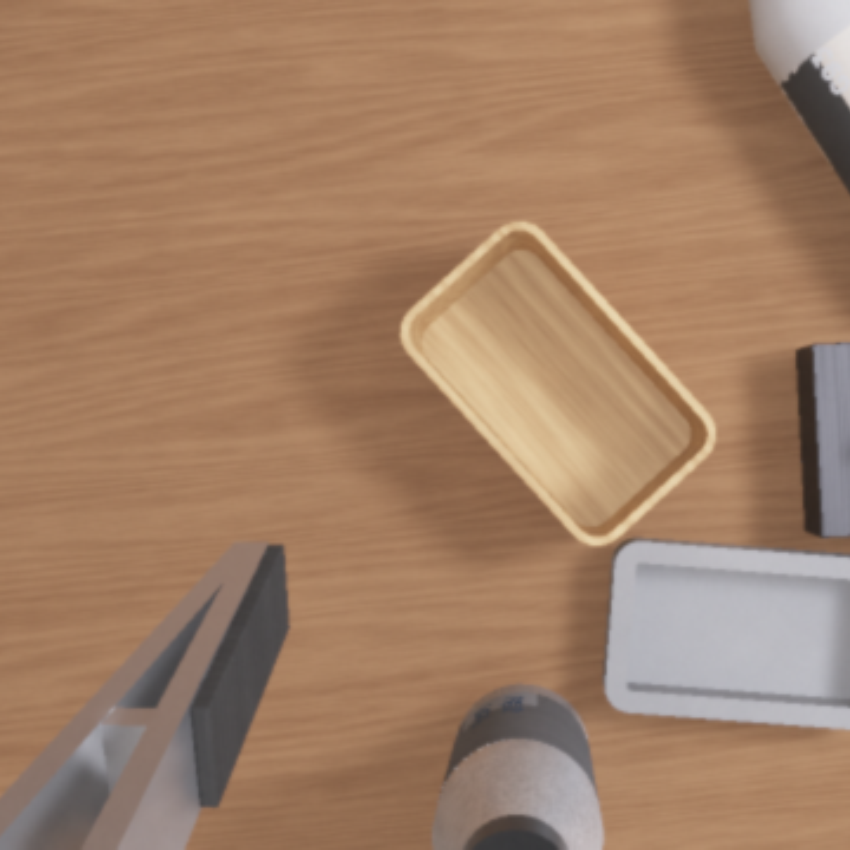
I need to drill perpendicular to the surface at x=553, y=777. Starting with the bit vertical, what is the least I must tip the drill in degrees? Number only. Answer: 69
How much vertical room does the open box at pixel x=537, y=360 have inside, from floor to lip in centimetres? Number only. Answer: 4.6
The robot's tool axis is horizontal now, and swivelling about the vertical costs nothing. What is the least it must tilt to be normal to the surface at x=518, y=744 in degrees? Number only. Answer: 2
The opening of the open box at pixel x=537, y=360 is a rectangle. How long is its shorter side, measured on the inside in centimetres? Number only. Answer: 5.3
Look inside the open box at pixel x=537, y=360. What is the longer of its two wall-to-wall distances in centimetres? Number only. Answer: 9.3
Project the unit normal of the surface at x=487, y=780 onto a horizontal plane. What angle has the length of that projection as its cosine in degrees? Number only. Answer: 22
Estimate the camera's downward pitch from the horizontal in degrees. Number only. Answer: 85
